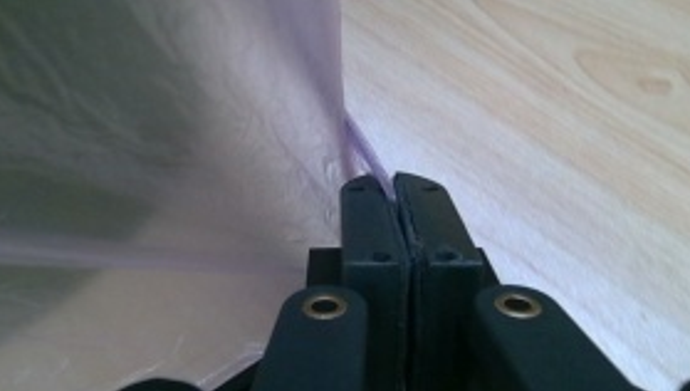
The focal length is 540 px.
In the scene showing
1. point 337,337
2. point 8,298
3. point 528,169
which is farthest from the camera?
point 528,169

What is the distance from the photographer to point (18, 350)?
12.5 centimetres

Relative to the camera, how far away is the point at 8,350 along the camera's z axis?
0.125 m

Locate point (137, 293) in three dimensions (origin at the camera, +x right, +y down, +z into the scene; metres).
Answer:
(-0.045, 0.021, 0.116)

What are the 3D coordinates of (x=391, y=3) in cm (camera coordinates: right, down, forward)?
(1.5, -6.3, 17.4)

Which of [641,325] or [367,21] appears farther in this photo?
[367,21]

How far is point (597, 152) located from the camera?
145 mm

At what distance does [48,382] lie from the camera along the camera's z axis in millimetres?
121

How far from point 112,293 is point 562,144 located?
0.119m

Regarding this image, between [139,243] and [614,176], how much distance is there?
121 millimetres

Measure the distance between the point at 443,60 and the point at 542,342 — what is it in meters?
0.115

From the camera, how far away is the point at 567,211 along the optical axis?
0.449ft

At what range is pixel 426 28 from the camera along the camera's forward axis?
16.8 centimetres

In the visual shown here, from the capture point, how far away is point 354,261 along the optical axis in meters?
0.078

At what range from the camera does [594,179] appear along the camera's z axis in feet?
0.462

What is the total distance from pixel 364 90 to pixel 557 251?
6.9cm

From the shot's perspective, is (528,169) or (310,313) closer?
(310,313)

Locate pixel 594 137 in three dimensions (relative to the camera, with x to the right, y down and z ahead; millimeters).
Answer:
(69, -16, 147)

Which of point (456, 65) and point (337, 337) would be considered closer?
point (337, 337)

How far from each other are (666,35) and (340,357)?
6.23 inches

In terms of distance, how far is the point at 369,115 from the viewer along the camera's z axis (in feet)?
0.500

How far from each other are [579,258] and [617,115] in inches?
1.84

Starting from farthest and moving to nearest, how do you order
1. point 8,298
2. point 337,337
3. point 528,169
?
point 528,169 > point 8,298 > point 337,337
